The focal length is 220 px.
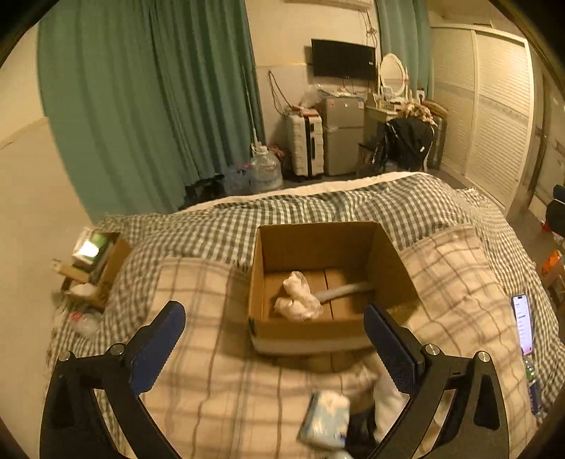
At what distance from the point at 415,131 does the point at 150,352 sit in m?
1.60

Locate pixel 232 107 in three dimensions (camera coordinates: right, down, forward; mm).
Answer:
(-421, -1360, 1882)

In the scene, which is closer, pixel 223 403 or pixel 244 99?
pixel 223 403

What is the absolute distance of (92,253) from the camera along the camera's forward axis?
398 mm

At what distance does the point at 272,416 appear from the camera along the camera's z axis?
193 mm

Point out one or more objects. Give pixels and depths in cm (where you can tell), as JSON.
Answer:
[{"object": "crumpled white cloth", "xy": [298, 297], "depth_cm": 32.8}, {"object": "blue-white packet", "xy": [326, 420], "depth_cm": 17.9}, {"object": "box", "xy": [328, 282], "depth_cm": 39.3}, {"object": "white sock", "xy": [386, 399]}, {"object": "bed", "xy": [353, 212], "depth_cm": 50.7}]

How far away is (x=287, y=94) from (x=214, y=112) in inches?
29.73

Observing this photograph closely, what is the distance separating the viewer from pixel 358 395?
23.0 centimetres

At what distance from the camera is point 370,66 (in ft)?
5.19

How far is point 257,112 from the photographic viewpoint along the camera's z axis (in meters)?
1.92

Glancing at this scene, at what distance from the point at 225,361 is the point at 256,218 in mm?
322

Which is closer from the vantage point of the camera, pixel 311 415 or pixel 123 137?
pixel 311 415

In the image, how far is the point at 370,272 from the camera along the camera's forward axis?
38.5cm

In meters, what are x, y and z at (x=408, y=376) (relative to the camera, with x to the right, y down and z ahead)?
(0.050, 0.051, 0.058)

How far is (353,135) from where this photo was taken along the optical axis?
1.79 meters

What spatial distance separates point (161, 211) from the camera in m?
1.48

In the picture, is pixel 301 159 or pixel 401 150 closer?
pixel 401 150

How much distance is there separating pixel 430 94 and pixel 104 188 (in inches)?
134.08
